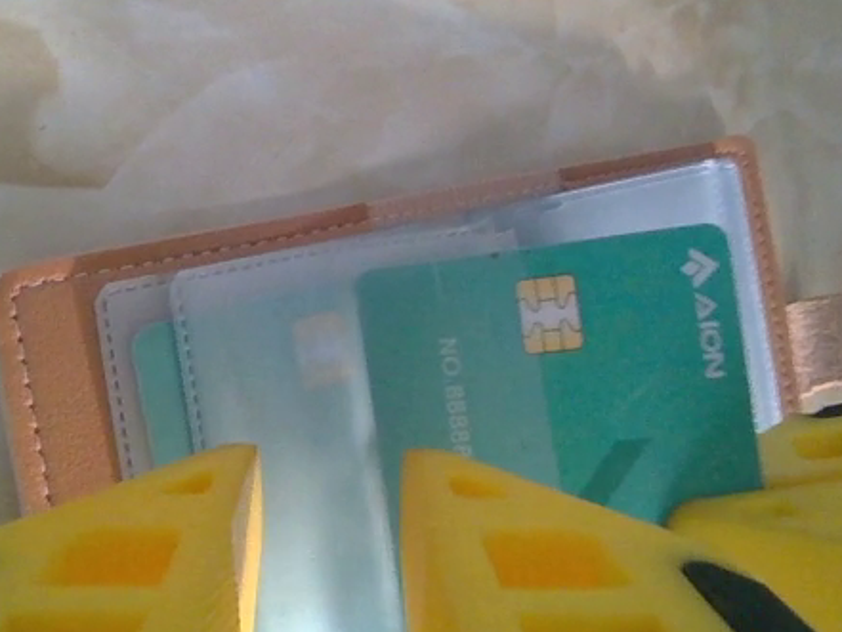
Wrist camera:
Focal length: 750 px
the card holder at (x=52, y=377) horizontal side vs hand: left
